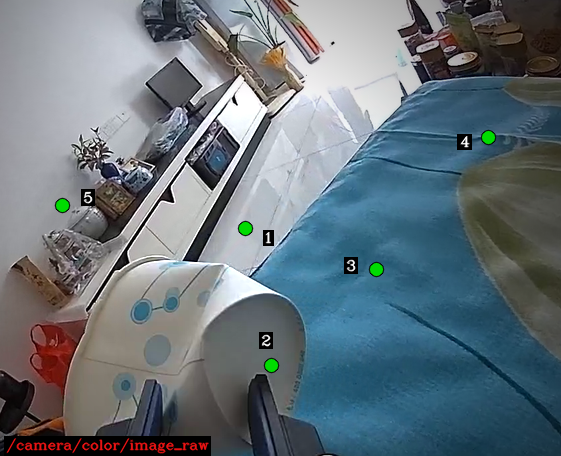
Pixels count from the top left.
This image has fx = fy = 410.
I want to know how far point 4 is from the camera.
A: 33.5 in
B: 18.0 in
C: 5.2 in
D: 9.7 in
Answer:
D
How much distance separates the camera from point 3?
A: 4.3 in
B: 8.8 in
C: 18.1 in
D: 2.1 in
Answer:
B
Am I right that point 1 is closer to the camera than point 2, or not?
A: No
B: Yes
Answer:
A
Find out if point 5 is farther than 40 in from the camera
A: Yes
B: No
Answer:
A
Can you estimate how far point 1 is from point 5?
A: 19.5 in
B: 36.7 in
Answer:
B
